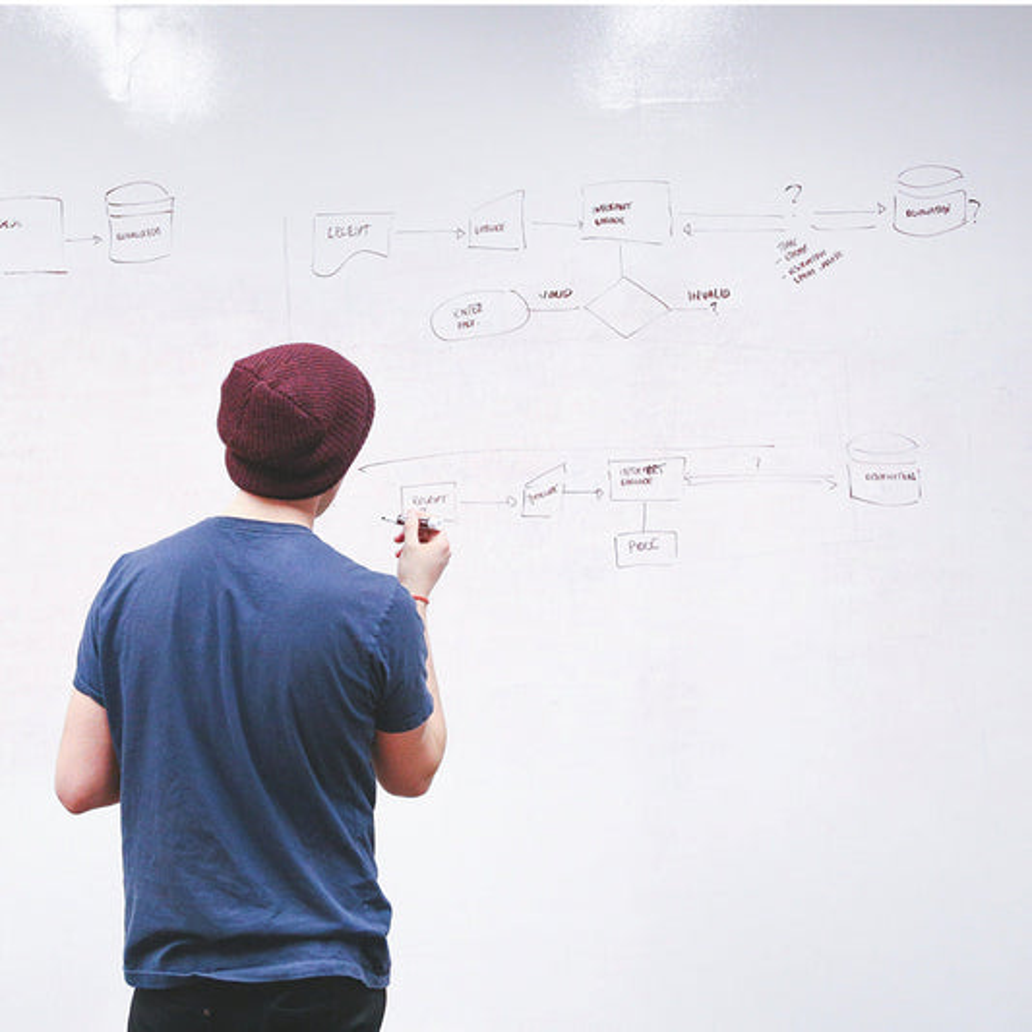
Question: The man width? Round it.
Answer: 0.5 meters

